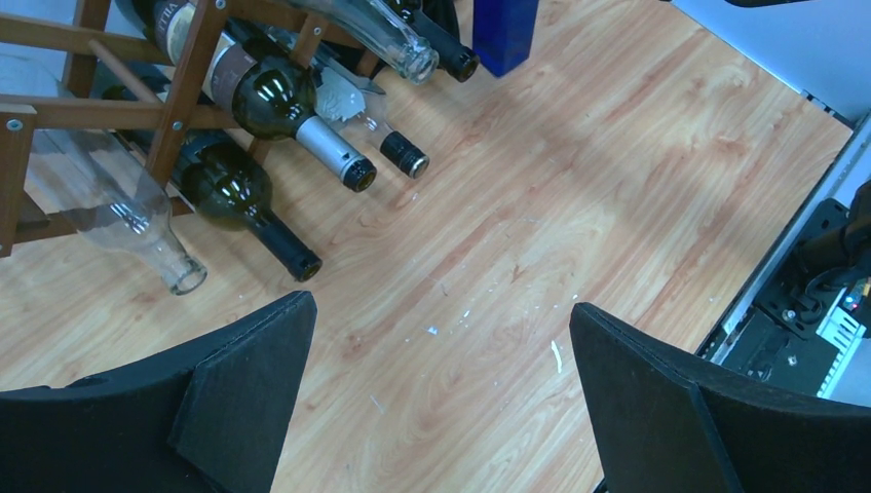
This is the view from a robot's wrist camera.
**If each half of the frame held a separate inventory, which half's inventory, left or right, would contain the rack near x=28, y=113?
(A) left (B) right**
A

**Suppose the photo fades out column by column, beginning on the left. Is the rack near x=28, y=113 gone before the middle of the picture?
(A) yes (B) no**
A

